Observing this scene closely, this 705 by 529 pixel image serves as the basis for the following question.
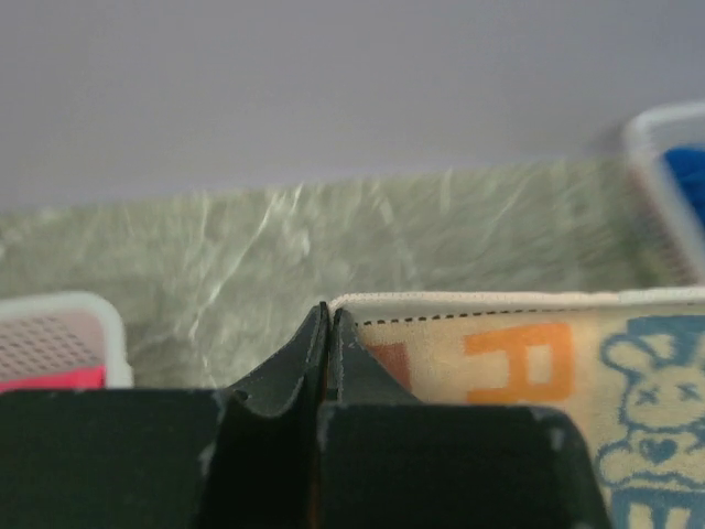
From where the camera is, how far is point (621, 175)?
1.797 feet

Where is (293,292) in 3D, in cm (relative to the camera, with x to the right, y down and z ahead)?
(-5.9, 2.6, 44.4)

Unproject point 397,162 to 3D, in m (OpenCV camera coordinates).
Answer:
(0.053, -0.121, 0.498)

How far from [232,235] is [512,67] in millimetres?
322

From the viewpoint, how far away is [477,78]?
1.322 ft

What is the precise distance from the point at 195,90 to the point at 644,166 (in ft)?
1.416

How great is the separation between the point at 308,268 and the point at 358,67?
20.0 cm

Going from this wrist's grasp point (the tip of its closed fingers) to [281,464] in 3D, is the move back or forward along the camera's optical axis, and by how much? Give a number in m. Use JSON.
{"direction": "back", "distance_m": 0.096}

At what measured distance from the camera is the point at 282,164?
0.464 metres

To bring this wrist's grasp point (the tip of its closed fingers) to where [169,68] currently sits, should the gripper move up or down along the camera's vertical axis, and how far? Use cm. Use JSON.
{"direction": "up", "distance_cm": 17.3}

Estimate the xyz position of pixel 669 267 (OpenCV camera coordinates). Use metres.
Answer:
(0.333, 0.000, 0.446)

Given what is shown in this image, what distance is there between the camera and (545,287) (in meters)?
0.476

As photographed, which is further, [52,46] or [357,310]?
[52,46]

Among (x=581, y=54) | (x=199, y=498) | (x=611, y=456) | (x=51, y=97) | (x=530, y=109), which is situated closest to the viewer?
(x=199, y=498)

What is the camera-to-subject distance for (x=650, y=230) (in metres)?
0.462

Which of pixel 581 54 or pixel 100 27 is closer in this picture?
pixel 100 27

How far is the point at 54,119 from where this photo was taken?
360mm

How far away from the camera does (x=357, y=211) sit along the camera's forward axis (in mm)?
488

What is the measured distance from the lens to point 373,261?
46.6 centimetres

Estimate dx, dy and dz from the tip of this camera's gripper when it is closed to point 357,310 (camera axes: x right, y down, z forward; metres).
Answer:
(0.008, -0.002, 0.009)

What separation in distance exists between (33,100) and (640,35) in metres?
0.526

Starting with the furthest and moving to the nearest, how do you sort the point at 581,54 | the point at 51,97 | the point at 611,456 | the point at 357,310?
1. the point at 581,54
2. the point at 51,97
3. the point at 611,456
4. the point at 357,310

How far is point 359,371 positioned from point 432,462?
60 millimetres

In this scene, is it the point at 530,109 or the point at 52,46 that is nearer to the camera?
the point at 52,46

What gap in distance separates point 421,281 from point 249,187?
0.714 feet

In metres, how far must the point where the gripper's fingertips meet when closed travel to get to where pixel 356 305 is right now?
0.012

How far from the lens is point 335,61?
0.356m
